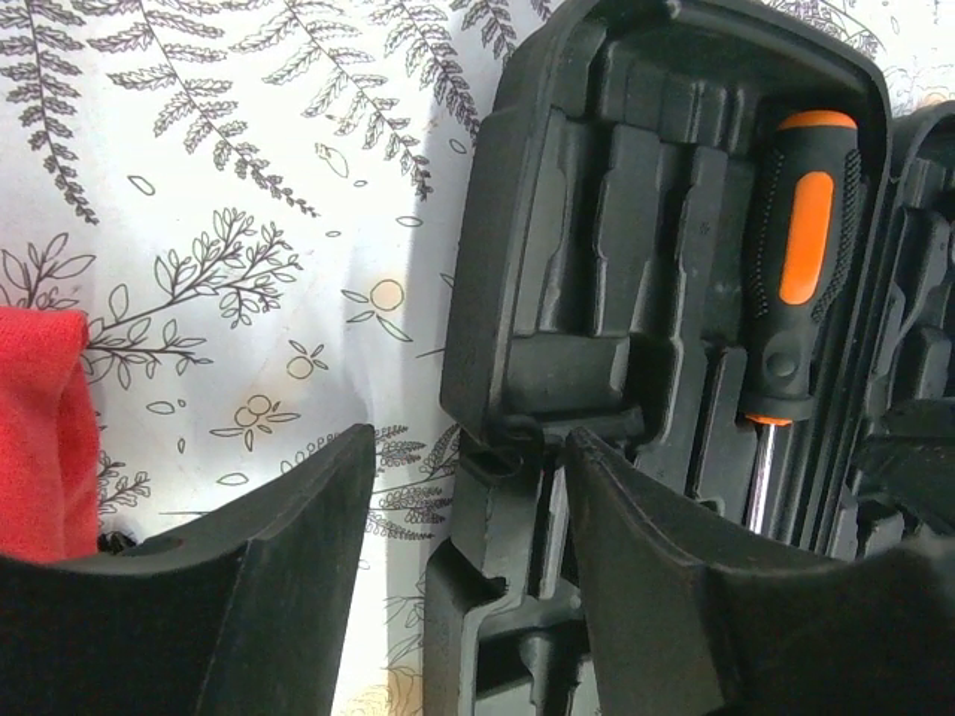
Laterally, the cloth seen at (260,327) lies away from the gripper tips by 5 centimetres left.
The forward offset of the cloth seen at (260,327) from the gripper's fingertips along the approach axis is 1 centimetre.
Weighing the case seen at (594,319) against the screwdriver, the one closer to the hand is the case.
